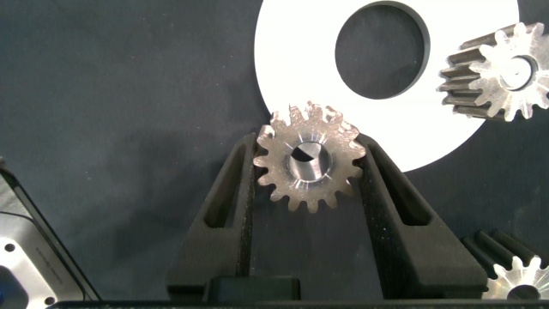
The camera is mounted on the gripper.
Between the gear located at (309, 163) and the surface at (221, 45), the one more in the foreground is the gear located at (309, 163).
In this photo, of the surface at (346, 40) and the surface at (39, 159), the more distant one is the surface at (39, 159).
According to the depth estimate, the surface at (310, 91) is 15 centimetres from the camera.
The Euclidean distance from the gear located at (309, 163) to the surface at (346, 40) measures 8 centimetres.
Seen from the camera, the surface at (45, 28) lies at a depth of 16 centimetres.
